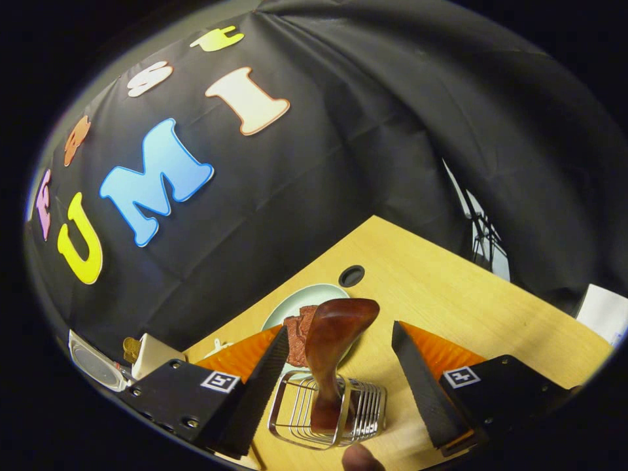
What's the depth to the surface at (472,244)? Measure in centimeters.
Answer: Depth: 69.6 cm.
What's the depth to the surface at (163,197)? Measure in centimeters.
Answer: Depth: 50.4 cm.
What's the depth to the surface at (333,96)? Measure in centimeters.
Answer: Depth: 50.1 cm.
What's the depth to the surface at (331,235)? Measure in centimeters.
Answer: Depth: 63.8 cm.
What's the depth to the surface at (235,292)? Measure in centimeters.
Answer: Depth: 62.4 cm.
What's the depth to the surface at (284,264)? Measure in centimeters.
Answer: Depth: 63.6 cm.
